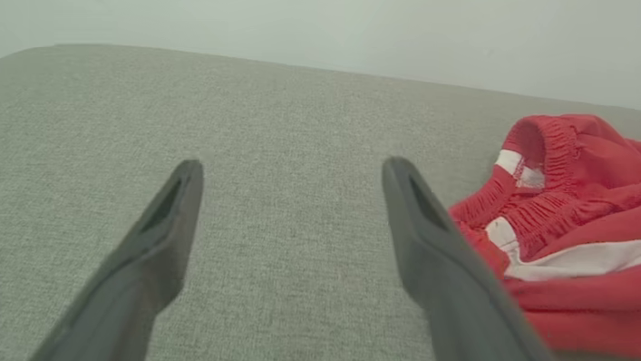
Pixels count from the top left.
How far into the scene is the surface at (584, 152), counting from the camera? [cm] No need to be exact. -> 30cm, roughly.
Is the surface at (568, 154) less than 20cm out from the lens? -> nope
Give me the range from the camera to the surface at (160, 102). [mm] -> Depth: 363mm.
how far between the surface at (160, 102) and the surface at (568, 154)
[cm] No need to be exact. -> About 31cm apart.
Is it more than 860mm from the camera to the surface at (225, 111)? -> nope
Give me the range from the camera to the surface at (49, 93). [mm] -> Roughly 361mm.
